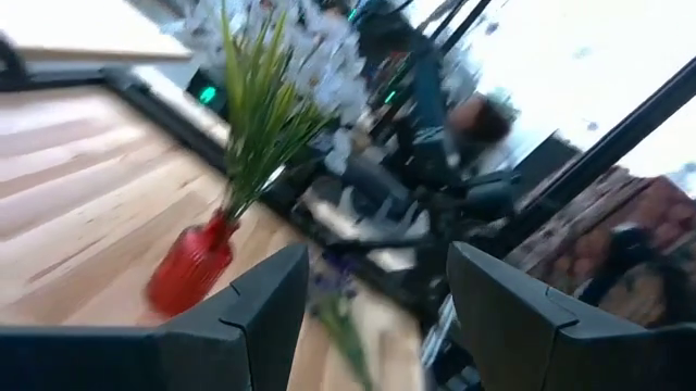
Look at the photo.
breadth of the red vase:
5.5 centimetres.
